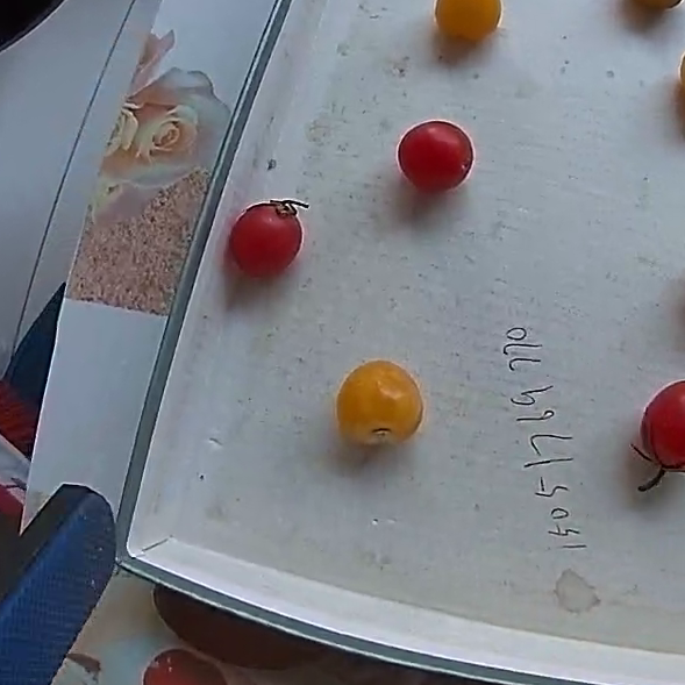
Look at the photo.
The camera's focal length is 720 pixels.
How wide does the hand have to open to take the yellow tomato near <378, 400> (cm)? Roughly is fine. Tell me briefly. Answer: From the image, the width of the yellow tomato near <378, 400> is estimated at 2 cm.
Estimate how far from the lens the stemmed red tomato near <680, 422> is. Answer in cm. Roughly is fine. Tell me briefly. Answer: The estimated depth of the stemmed red tomato near <680, 422> from the camera is 17 cm.
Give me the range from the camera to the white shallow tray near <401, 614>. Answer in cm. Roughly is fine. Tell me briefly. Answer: From the lens, the white shallow tray near <401, 614> is about 18 cm away.
